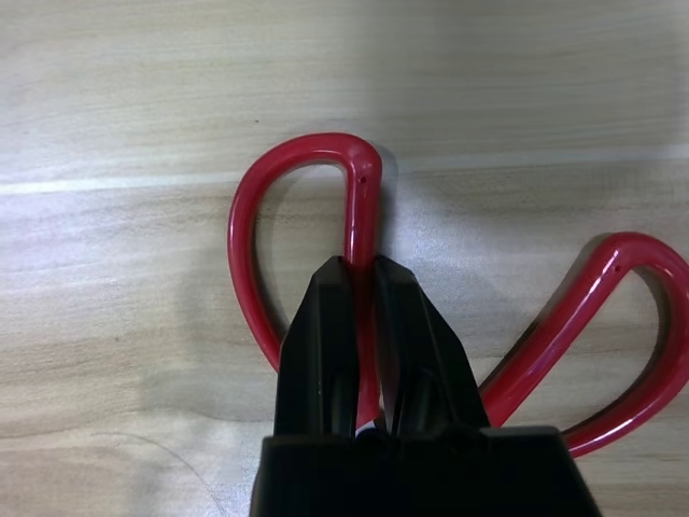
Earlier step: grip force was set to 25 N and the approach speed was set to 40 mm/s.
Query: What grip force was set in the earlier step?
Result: The grip force was set to 25 N.
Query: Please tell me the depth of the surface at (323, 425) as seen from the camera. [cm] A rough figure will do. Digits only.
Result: 7
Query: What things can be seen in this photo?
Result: Red looped handles, black gripper jaws, wood-grain surface
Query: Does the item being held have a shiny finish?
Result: Yes, it's shiny
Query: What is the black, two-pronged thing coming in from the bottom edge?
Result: A gripper
